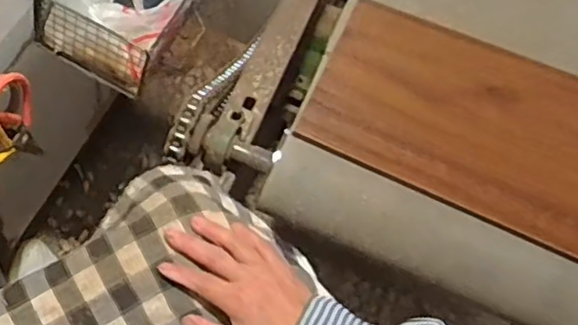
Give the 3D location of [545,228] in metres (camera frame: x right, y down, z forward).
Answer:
(0.254, 0.064, 0.730)

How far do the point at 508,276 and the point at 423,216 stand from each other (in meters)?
0.103

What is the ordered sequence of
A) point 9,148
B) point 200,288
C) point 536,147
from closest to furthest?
point 200,288 < point 9,148 < point 536,147

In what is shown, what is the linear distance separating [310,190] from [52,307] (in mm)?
308

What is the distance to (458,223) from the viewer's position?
72.6 cm

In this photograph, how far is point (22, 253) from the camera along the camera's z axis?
36.89 inches

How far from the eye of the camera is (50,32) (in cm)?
61.0

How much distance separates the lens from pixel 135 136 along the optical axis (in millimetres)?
1510

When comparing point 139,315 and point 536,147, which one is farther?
point 536,147

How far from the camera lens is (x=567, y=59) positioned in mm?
972

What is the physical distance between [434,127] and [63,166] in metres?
0.814

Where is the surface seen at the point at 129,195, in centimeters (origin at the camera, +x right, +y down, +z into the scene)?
(-17.6, 3.7, 65.5)

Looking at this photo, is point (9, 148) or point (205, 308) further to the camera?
point (9, 148)

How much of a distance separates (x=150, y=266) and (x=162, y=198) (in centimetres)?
7.0

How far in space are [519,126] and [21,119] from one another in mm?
567

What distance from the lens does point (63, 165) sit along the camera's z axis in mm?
1258

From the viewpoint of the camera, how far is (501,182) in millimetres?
747

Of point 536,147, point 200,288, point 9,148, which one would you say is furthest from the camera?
point 536,147

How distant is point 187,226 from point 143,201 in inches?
2.91

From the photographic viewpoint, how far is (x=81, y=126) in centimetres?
127.6

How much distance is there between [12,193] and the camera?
3.930 ft

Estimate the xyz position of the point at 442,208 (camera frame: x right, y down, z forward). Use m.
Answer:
(0.154, 0.047, 0.725)
